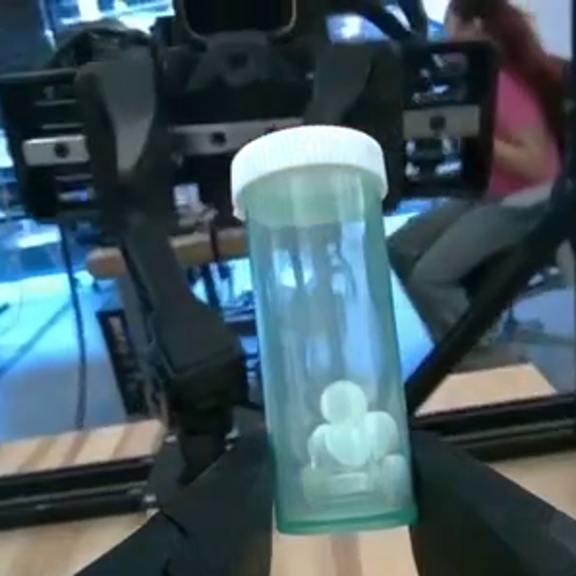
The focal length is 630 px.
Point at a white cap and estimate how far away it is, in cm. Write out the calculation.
Pixel: (308, 145)
Edges: (233, 177), (384, 154)
Span in pixels = sqrt((384 - 233)^2 + (177 - 154)^2) = 153 px
Real span: about 2.6 cm
Depth = focal length * real span / span in pixels = 630 * 2.6 / 153 = 10.7 cm
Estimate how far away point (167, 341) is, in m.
0.53
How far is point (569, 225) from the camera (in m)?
0.49
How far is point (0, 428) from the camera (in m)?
2.63
